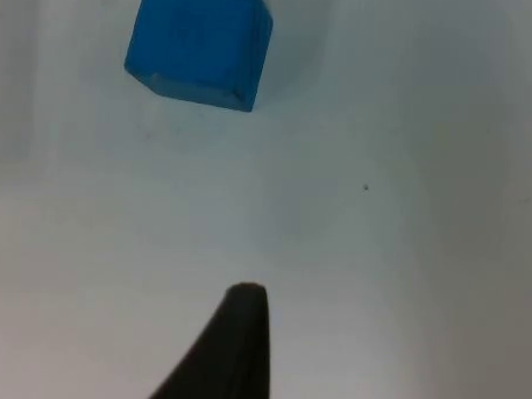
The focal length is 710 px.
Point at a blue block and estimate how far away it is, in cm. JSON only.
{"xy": [203, 29], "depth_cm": 31.3}
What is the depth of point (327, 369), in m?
0.328
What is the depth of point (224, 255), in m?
0.344
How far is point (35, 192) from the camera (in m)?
0.362
